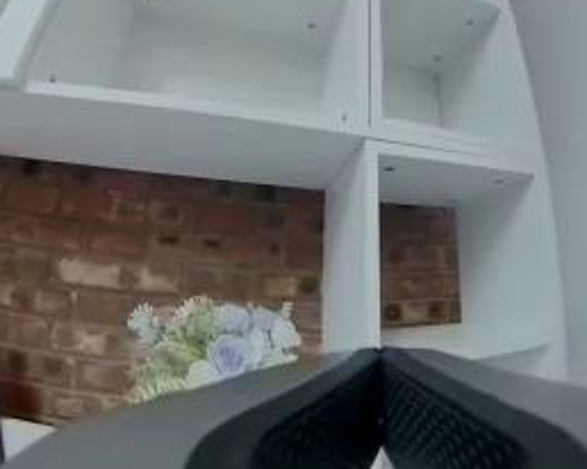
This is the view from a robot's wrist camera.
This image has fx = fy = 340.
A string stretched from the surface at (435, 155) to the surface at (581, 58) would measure 26.9 in.
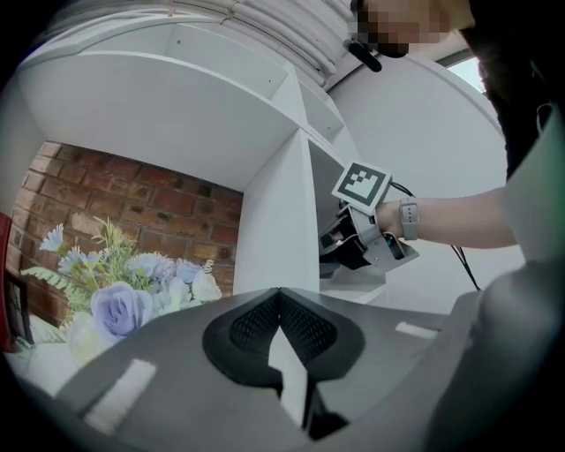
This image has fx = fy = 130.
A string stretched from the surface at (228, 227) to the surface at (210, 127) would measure 10.8 in.
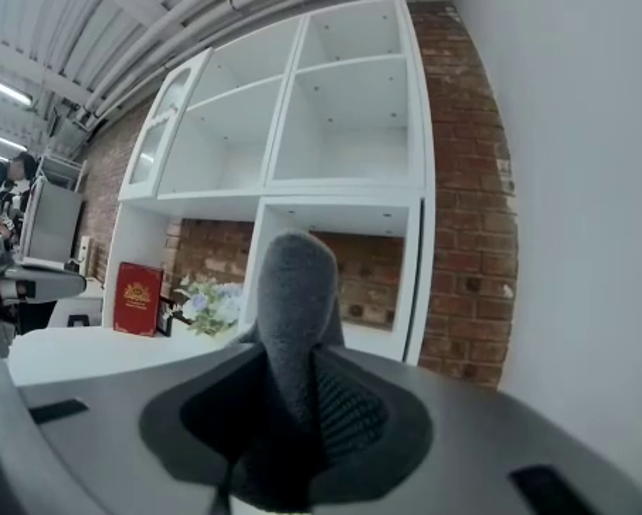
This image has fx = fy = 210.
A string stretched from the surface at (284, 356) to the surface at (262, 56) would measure 38.1 in.
